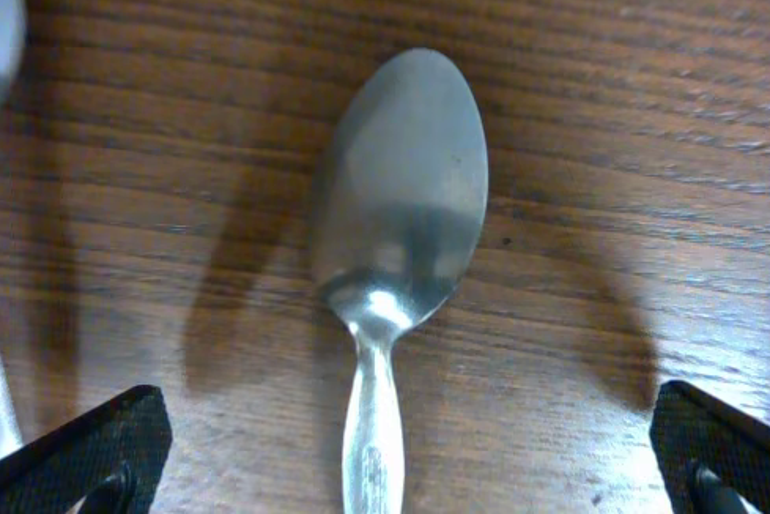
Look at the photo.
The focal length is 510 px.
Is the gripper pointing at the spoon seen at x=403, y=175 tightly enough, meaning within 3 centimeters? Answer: No
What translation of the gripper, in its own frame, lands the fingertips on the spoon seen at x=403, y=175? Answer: 0.1 centimeters to the left / 4.3 centimeters up / 0.8 centimeters forward
